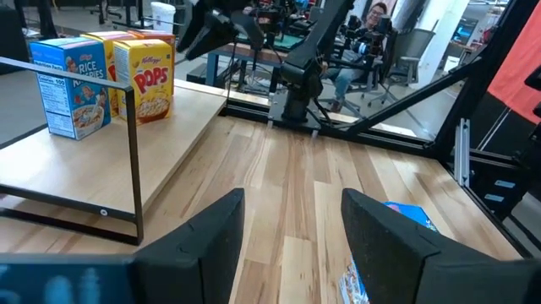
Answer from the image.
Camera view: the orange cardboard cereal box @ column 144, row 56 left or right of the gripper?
left

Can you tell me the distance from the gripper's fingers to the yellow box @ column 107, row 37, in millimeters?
427 millimeters

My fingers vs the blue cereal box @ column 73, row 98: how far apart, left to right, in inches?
left: 10.4 inches

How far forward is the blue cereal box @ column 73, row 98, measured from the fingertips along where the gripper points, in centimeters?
25.3 centimeters

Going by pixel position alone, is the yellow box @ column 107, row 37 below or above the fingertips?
above

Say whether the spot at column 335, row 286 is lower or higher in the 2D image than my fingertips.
lower

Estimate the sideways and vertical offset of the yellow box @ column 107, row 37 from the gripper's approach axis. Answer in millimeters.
left: 253 millimeters / up: 81 millimeters

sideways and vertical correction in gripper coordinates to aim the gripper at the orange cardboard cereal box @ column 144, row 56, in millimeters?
left: 199 millimeters / up: 55 millimeters

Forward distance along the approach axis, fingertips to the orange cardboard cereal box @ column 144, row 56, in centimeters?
32.6 centimeters

